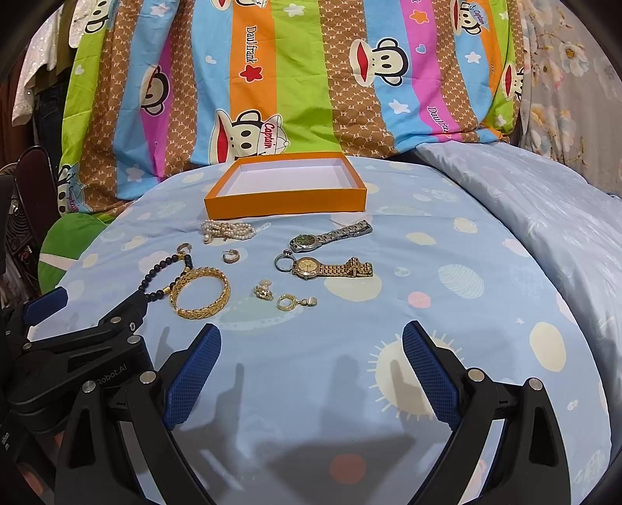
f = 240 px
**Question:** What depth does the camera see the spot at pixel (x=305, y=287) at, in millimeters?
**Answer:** It's 202 mm away.

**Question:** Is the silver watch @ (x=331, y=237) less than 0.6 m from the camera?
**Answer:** Yes

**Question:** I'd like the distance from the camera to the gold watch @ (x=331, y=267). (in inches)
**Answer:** The gold watch @ (x=331, y=267) sits about 8.5 in away.

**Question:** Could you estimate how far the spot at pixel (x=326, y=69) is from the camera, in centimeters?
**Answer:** 53.7 cm from the camera.

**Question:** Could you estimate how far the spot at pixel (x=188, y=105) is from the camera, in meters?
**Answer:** Approximately 0.548 m.

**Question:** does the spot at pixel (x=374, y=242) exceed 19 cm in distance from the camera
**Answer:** Yes

